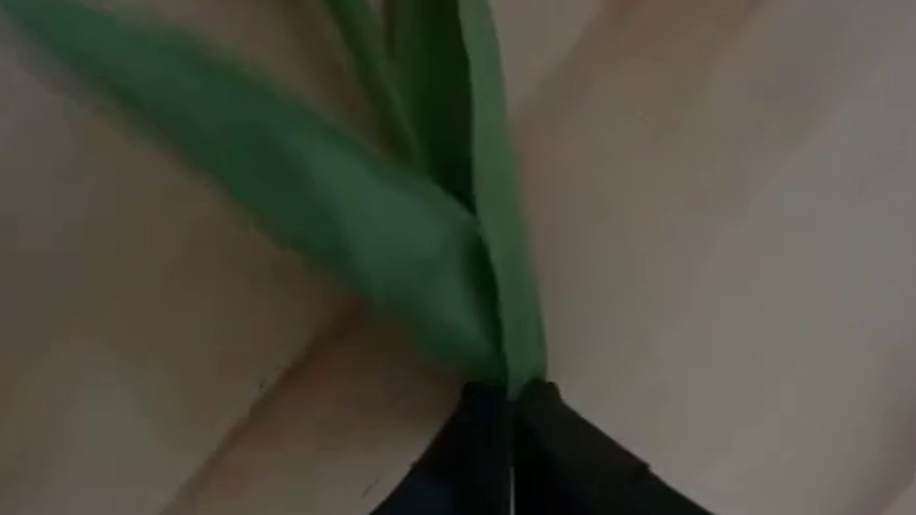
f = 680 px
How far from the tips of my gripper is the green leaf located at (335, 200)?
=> About 4.6 centimeters
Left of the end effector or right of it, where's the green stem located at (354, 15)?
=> Left
